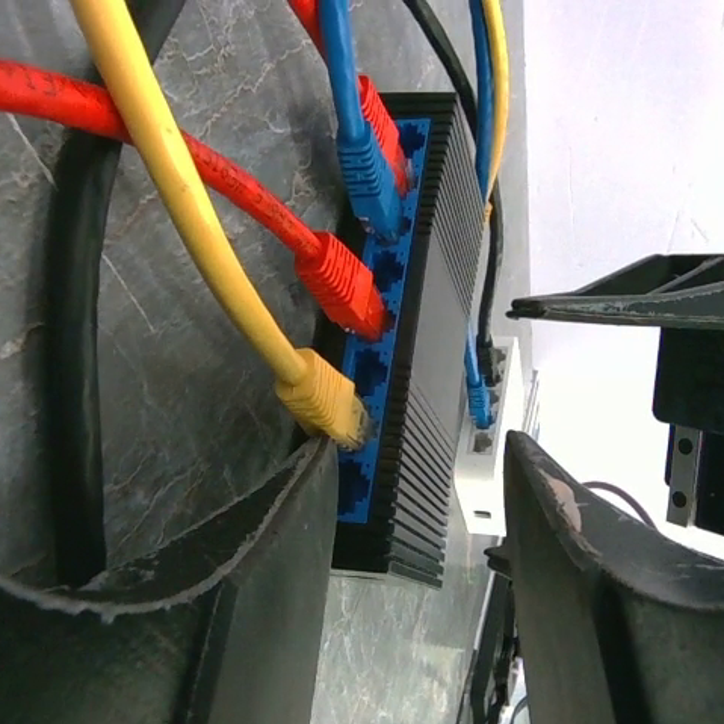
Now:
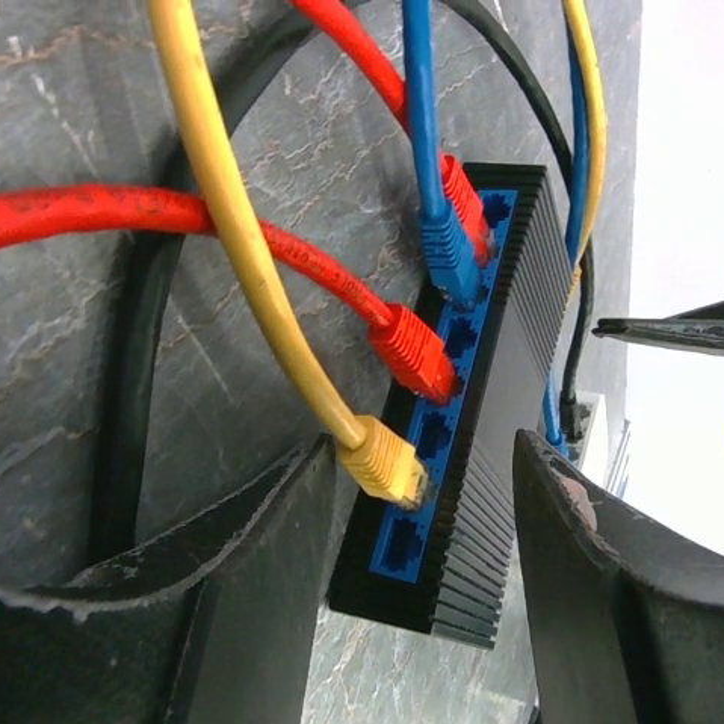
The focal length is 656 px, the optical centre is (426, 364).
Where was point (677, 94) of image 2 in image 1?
[561, 43]
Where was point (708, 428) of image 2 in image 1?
[610, 370]
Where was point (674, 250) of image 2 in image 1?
[568, 199]
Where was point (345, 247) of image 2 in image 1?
[258, 167]
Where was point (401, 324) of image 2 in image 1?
[330, 253]
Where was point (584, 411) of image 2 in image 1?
[500, 355]
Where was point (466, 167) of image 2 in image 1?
[377, 91]
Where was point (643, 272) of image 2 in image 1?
[540, 223]
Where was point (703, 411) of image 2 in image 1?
[605, 355]
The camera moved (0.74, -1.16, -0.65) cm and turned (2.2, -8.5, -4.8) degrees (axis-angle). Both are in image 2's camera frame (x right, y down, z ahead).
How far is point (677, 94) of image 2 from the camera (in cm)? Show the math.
Match in image 1: (561, 43)
Lens distortion: small
Without the rotation = (561, 43) rotated by (-2.2, 8.5, 4.8) degrees = (690, 77)
Disparity in y = 77 - 94 = -17 px
Pixels from centre = 77 - 364 = -287 px
Depth = (focal length * move down - pixels from centre * move ahead) / disparity = (656 * (-1.16) - (-287) * (-0.65)) / (-17) = (-760.96 - 186.55) / (-17) = -947.51 / (-17) = 55.7 cm
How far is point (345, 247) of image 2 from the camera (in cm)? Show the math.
Match in image 1: (258, 167)
Lens distortion: small
Without the rotation = (258, 167) rotated by (-2.2, 8.5, 4.8) degrees = (375, 190)
Disparity in y = 190 - 247 = -57 px
Pixels from centre = 190 - 364 = -174 px
Depth = (focal length * move down - pixels from centre * move ahead) / disparity = (656 * (-1.16) - (-174) * (-0.65)) / (-57) = (-760.96 - 113.1) / (-57) = -874.06 / (-57) = 15.3 cm
